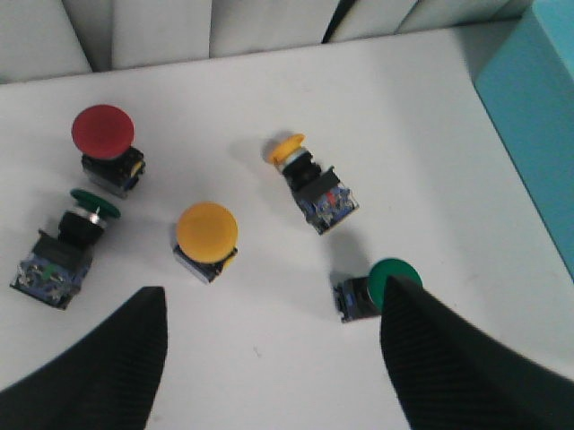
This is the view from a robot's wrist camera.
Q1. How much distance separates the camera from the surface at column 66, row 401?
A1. The surface at column 66, row 401 sits about 6.7 centimetres away.

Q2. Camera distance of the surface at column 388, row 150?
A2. Approximately 42.1 centimetres.

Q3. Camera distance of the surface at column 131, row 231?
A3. Looks like 34.4 centimetres.

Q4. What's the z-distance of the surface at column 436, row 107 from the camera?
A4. Roughly 45.0 centimetres.

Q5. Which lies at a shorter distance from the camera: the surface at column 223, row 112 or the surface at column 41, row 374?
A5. The surface at column 41, row 374 is nearer the lens.

